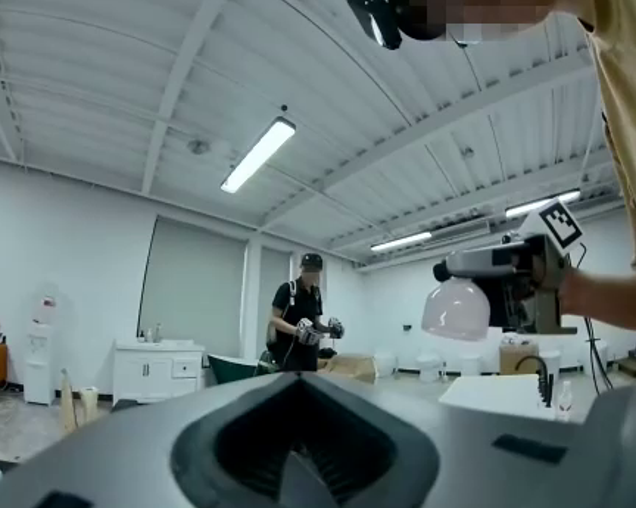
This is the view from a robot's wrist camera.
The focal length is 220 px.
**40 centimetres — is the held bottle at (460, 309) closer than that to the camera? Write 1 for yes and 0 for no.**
1

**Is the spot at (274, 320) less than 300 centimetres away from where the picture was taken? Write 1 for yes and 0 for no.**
1

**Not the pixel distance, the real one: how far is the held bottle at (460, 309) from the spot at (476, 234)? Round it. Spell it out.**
four hundred thirty-two centimetres

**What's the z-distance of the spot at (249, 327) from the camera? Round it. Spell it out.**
three hundred nineteen centimetres

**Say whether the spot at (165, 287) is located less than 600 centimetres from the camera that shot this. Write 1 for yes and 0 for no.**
1

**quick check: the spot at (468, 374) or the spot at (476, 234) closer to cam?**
the spot at (468, 374)

